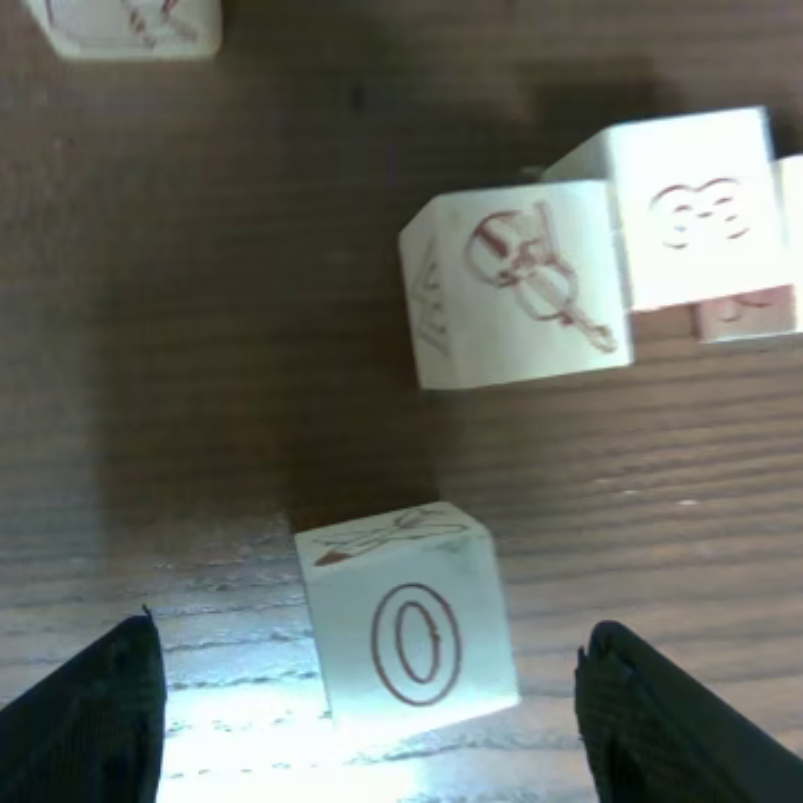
Along its own axes, the gripper should go toward the block at 400,567 by 0.5 centimetres to the right and 0.0 centimetres up.
The axial distance from the jaws to the block at 400,567 is 1.9 centimetres.
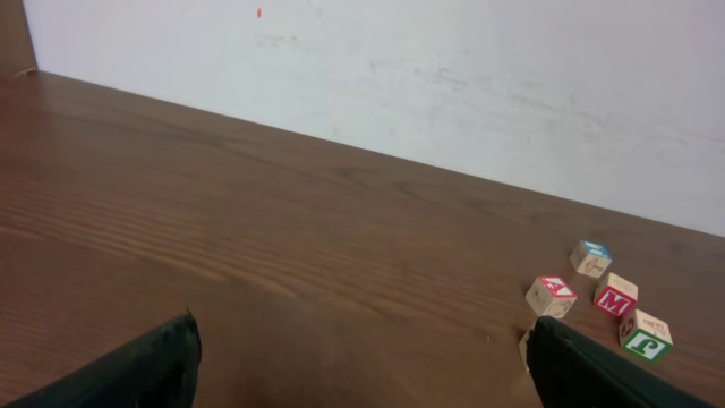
Along its own axes, the gripper should go toward the block at 646,338 by 26.0 centimetres to the right and 18.6 centimetres down.
The axial distance from the jaws to the block at 646,338 is 17.7 centimetres.
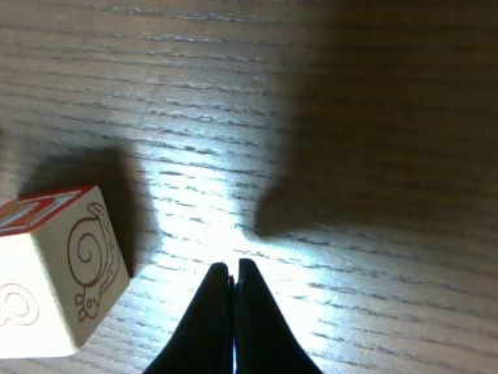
Along its own axes, the gripper should go toward the block at 36,278 by 4.1 centimetres to the left and 0.6 centimetres up.
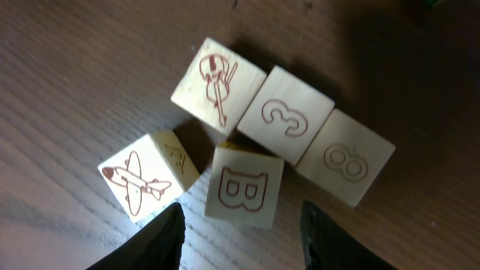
Along its own axes, the gripper should go toward the airplane block at 148,173 by 3.8 centimetres to the left and 1.2 centimetres up.
